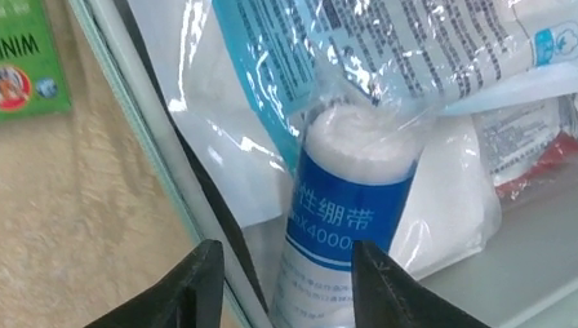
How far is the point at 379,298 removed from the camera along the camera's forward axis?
10.0cm

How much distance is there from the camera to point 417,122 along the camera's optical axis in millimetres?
182

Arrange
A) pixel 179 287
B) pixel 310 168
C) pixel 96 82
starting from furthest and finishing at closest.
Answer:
1. pixel 96 82
2. pixel 310 168
3. pixel 179 287

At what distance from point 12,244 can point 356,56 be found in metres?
0.149

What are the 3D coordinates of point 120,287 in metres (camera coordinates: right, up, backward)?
(-0.071, -0.052, -0.235)

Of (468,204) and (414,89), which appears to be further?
(468,204)

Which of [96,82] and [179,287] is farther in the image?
[96,82]

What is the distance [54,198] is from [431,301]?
165mm

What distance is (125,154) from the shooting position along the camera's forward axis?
0.221m

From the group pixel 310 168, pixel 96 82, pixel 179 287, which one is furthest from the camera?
pixel 96 82

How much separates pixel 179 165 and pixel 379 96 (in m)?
0.070

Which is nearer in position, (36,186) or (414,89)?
(414,89)

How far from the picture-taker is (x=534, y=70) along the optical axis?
18.5cm

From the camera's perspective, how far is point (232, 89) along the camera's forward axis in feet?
0.609

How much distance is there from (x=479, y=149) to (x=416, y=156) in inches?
2.27

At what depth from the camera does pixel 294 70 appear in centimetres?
18.2

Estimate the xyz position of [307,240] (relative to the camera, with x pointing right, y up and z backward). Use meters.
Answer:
(0.006, -0.024, -0.170)

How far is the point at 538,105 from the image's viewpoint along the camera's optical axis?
0.799 ft

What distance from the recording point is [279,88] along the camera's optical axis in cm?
18.3

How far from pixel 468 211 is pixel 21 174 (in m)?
0.173

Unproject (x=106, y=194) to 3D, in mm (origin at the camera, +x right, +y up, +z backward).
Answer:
(-72, -12, -223)

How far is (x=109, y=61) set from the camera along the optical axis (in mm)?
133
